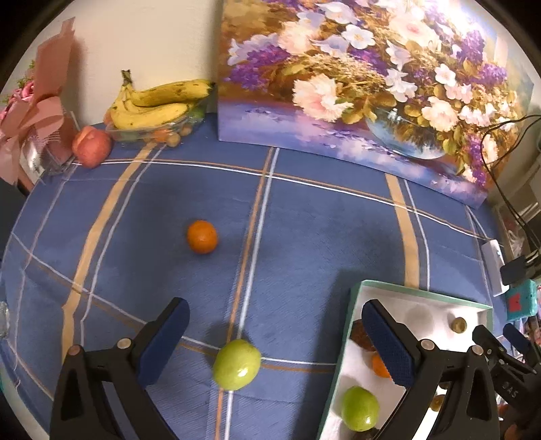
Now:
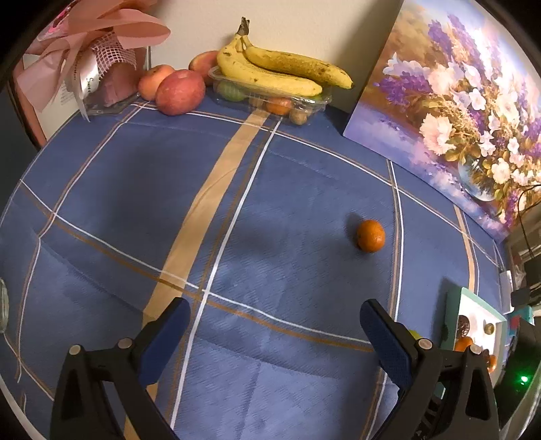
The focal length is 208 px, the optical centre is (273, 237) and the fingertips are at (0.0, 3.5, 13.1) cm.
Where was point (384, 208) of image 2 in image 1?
[239, 203]
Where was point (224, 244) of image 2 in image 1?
[100, 261]
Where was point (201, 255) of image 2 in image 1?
[89, 270]
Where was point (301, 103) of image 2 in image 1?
[168, 128]
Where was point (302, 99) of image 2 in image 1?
[167, 124]
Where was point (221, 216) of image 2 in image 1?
[101, 242]
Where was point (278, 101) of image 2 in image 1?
[159, 131]
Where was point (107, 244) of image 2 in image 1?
[52, 269]
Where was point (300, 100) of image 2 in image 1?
[167, 125]
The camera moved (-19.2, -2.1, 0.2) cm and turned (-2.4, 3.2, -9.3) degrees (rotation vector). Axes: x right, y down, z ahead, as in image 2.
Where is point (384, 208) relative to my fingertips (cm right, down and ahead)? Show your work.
In image 1: (239, 203)
Lens distortion: too large to triangulate
Depth by eye ≈ 24.6 cm
Right of the camera ≈ 14.8 cm
Down from the camera ≈ -3.9 cm
Offset = (right, down, depth) - fingertips = (14.8, -3.9, 24.6) - (0.0, 3.5, 13.1) = (14.8, -7.4, 11.5) cm
Between the fingers? no
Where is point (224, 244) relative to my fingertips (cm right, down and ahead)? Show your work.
In image 1: (100, 261)
Lens distortion: too large to triangulate
Depth by eye ≈ 18.4 cm
Right of the camera ≈ -4.5 cm
Down from the camera ≈ 0.6 cm
Offset = (right, down, depth) - fingertips = (-4.5, 0.6, 18.4) - (0.0, 3.5, 13.1) = (-4.5, -2.9, 5.3) cm
Between the fingers? no
